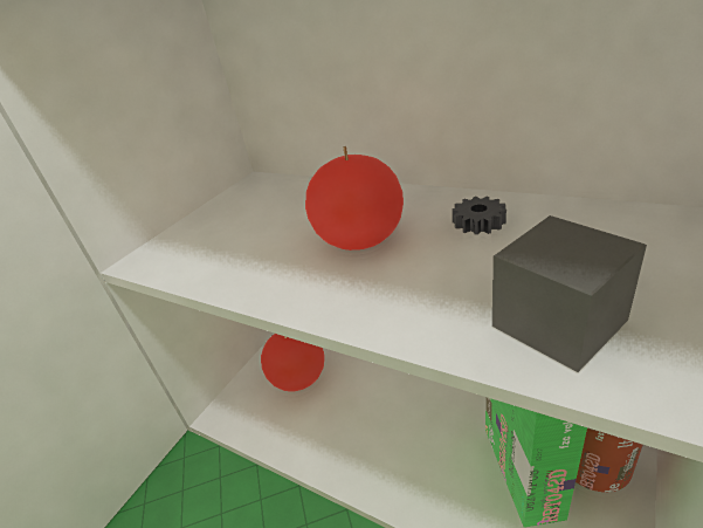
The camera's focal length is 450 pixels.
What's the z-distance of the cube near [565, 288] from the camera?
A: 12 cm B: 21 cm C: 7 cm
B: 21 cm

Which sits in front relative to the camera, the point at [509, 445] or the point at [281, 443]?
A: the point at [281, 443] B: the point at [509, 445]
B: the point at [509, 445]

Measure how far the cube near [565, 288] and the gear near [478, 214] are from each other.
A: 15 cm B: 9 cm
A: 15 cm

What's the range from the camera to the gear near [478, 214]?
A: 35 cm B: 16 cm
A: 35 cm

